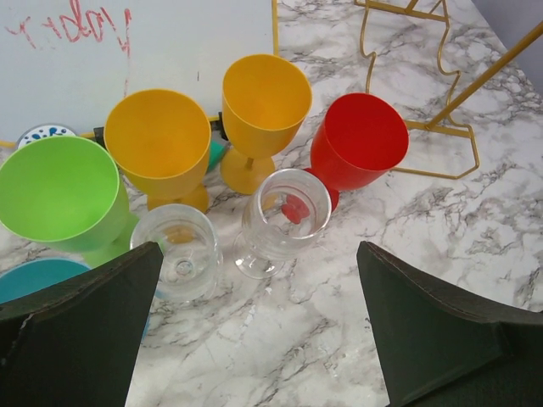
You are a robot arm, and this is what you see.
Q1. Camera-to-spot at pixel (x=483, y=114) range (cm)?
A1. 57.7 centimeters

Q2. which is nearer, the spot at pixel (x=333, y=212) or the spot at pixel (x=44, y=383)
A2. the spot at pixel (x=44, y=383)

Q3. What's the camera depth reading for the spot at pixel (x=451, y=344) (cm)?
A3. 7.2 centimeters

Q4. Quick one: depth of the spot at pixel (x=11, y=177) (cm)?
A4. 24.3 centimeters

